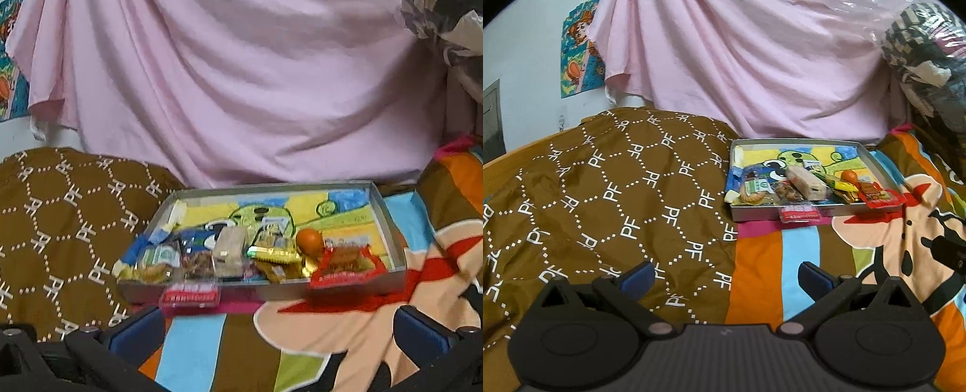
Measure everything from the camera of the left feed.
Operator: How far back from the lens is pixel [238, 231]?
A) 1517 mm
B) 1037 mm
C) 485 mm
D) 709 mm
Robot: C)
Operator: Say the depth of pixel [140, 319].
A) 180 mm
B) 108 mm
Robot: B)
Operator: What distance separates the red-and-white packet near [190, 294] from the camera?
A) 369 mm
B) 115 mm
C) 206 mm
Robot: A)
